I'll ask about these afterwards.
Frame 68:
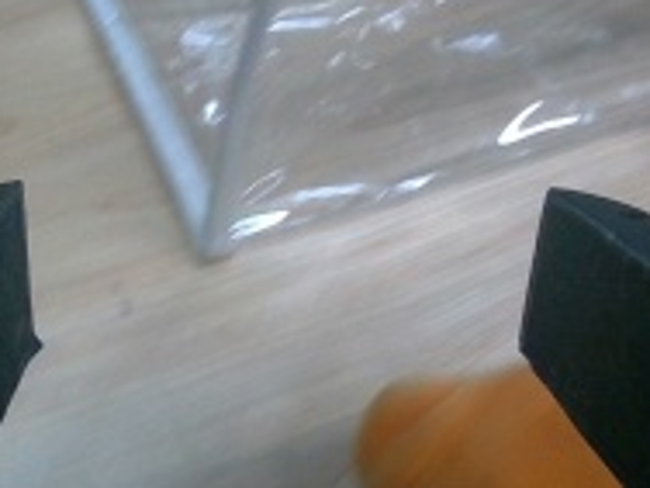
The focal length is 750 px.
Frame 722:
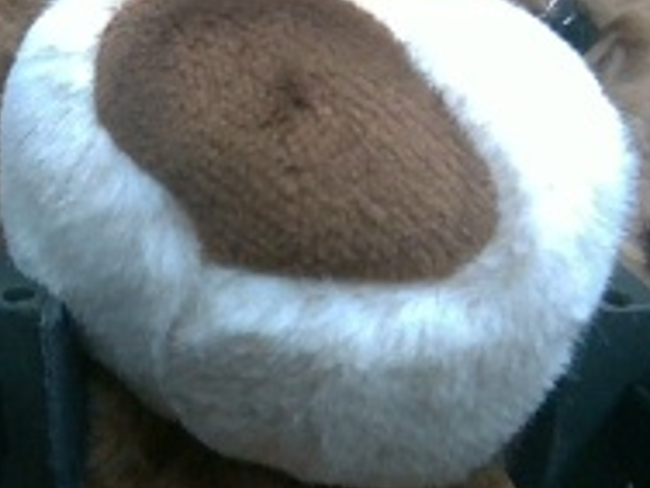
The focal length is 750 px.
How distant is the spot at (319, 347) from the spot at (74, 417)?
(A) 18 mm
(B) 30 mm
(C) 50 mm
B

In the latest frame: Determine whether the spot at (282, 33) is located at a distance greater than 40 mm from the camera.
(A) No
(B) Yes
B

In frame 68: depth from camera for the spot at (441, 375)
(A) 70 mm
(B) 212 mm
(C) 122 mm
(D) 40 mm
B

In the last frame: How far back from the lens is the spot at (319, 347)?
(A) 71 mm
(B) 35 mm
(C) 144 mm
A

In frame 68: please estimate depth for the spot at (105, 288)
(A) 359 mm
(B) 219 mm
B

